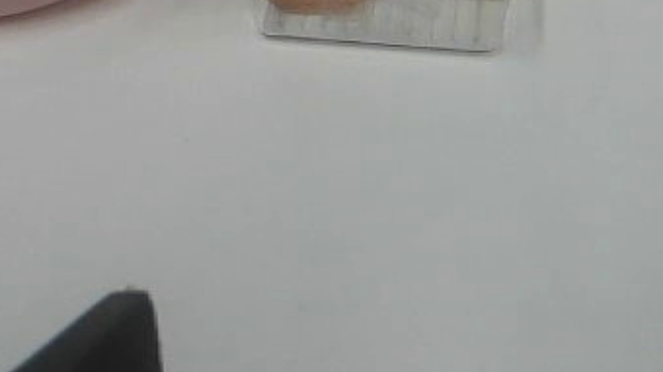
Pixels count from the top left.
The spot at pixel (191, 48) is 0.0 cm above the work surface.
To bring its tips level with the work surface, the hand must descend 23.9 cm.
